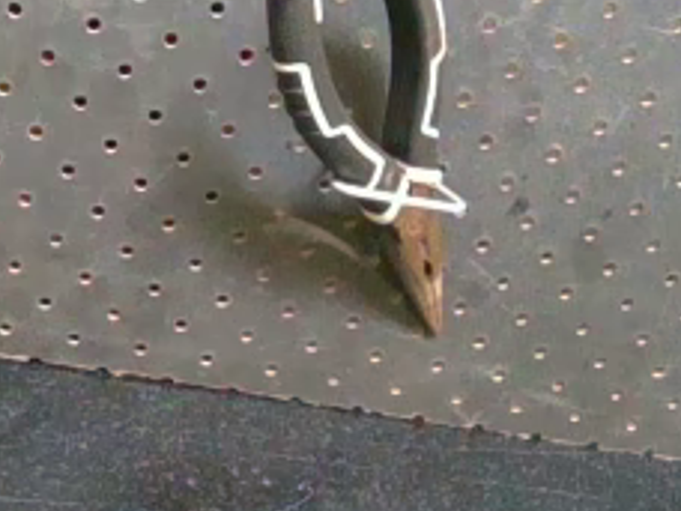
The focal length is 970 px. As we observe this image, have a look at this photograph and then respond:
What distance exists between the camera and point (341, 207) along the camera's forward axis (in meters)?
0.36

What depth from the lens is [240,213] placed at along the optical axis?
1.143ft

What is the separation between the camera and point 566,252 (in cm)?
38.4

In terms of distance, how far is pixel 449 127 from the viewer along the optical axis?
353 mm

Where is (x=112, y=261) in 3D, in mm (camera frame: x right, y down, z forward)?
(-84, 2, 346)

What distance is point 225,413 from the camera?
36.6 centimetres

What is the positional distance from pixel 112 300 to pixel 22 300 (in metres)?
0.03

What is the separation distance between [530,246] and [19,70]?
19.7cm

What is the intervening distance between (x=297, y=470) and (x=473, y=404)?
3.47 inches

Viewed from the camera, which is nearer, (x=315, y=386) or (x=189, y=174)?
(x=189, y=174)

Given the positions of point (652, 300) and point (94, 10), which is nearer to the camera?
point (94, 10)

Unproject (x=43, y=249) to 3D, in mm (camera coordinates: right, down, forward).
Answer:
(-107, -2, 337)

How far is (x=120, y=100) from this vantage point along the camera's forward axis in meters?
0.32

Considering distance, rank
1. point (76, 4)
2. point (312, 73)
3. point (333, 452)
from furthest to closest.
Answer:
1. point (333, 452)
2. point (76, 4)
3. point (312, 73)

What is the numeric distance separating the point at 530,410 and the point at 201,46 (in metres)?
0.20

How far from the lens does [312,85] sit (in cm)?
28.3

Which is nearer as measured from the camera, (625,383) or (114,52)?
(114,52)

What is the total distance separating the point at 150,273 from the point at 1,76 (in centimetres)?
8.9

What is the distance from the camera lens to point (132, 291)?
352mm

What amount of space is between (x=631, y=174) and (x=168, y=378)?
0.19 meters

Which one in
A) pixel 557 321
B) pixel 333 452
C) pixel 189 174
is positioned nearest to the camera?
pixel 189 174

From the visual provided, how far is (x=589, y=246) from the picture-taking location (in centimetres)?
38.5

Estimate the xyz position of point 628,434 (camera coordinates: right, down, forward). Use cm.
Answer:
(11.6, 7.4, 42.7)
